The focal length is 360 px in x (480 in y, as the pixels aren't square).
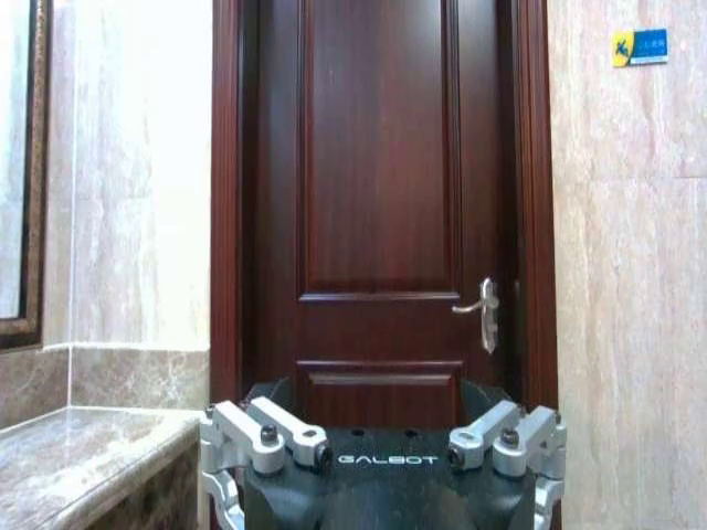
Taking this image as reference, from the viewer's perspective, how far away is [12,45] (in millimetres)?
814

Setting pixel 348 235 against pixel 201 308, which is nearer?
pixel 201 308

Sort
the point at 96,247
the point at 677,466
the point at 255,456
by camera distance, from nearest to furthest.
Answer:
1. the point at 255,456
2. the point at 677,466
3. the point at 96,247

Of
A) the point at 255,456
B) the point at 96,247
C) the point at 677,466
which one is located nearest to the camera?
the point at 255,456

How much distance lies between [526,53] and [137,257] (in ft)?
3.392

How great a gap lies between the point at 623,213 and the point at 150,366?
1160 millimetres

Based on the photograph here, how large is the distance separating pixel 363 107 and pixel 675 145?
0.750 metres

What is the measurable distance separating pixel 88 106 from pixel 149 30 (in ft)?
0.722

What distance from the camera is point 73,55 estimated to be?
0.939 m

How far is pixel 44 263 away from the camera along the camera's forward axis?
821 mm

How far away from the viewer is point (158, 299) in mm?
891

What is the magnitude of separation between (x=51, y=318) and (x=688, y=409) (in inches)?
58.42

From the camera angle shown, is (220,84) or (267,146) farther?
(267,146)

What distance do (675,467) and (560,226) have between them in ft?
1.541

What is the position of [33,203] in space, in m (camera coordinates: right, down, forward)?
(-0.732, -0.107, 0.795)

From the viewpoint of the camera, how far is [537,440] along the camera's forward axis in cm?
13.8

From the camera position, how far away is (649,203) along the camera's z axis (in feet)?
2.726

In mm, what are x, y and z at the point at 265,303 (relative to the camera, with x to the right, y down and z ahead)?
(-257, 72, 970)

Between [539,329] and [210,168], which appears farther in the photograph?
[210,168]

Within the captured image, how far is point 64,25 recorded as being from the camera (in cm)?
91.9

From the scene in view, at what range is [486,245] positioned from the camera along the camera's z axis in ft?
3.090

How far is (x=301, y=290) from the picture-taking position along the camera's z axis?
3.176 ft

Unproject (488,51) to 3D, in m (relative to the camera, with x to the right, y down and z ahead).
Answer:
(0.349, -0.441, 0.970)
